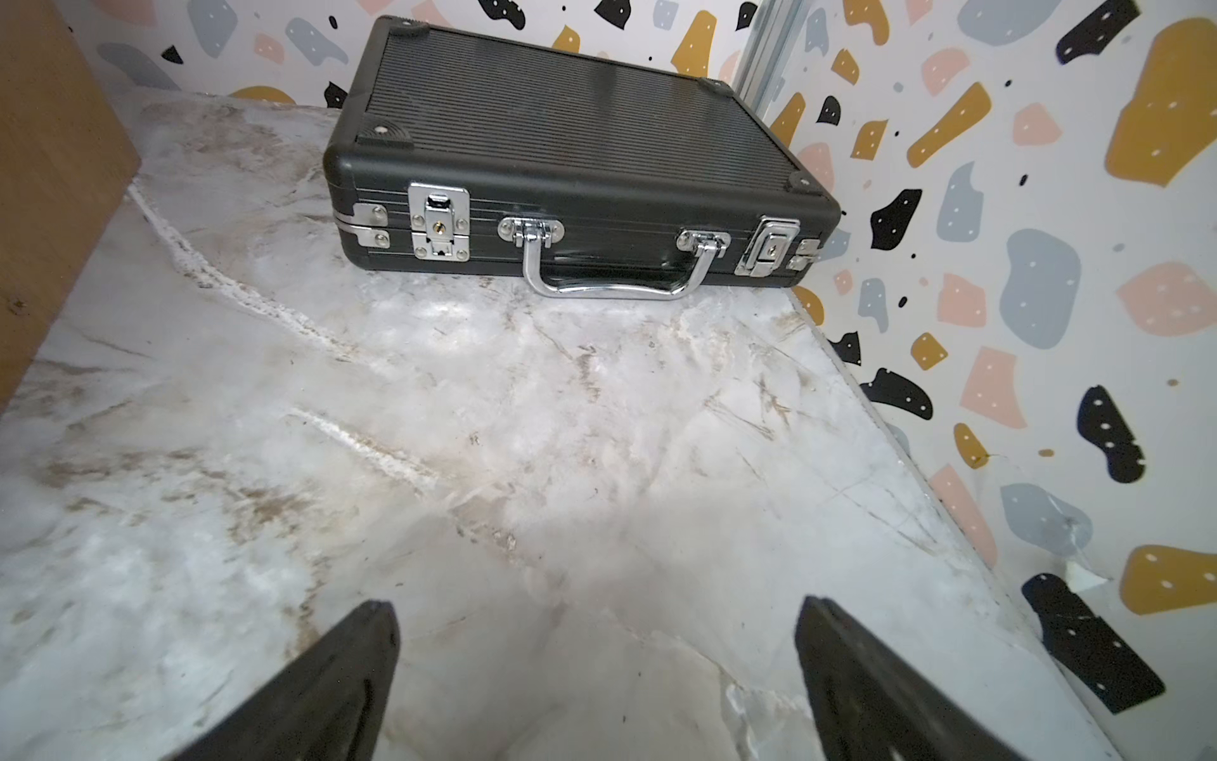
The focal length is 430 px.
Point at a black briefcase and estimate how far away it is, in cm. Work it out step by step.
Pixel: (602, 178)
Opposite edges: (333, 133), (832, 231)
Apparent size = √((832 − 333)² + (231 − 133)²) = 509 px
Real size ≈ 28.4 cm
Distance from the camera = focal length × real size / apparent size = 430 × 28.4 / 509 = 24.0 cm
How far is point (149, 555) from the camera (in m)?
0.139
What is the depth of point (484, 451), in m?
0.187
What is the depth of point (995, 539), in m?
0.257
